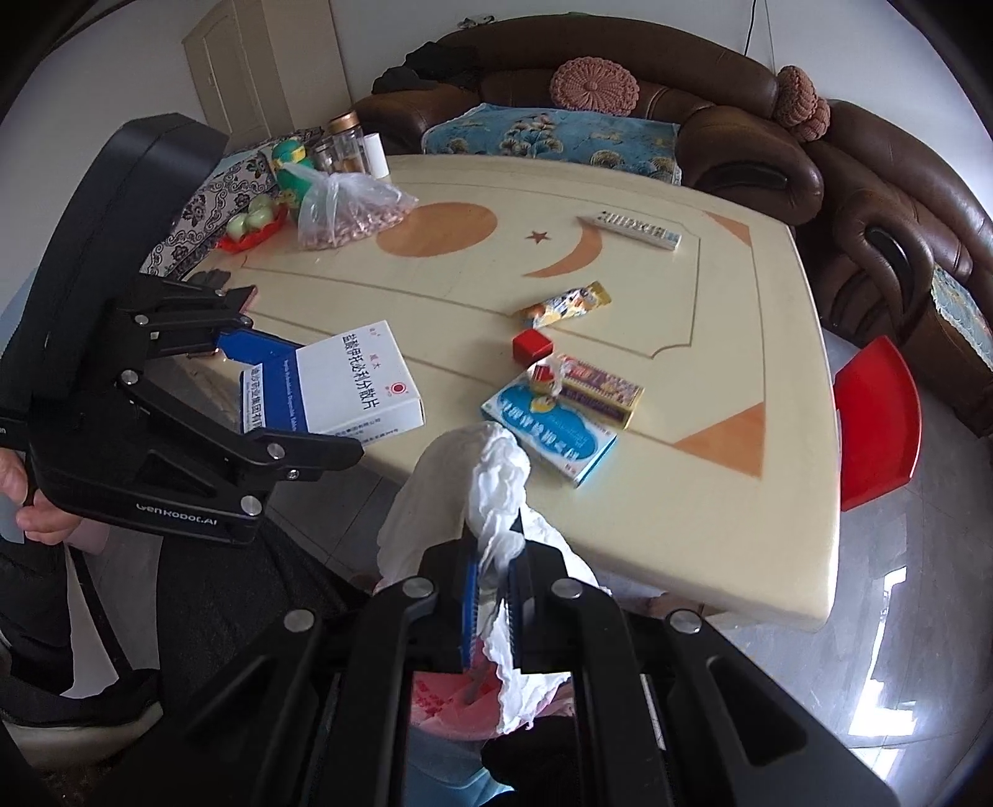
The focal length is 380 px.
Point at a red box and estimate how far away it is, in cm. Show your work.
Location: (532, 346)
Opposite edges: (513, 355), (546, 337)
Span in pixels = √((546 - 513)² + (355 - 337)²) = 38 px
True span ≈ 3.9 cm
Depth = focal length · true span / span in pixels = 380 · 3.9 / 38 = 39.0 cm
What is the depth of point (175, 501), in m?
0.078
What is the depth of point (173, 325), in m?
0.119
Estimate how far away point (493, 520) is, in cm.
9.8
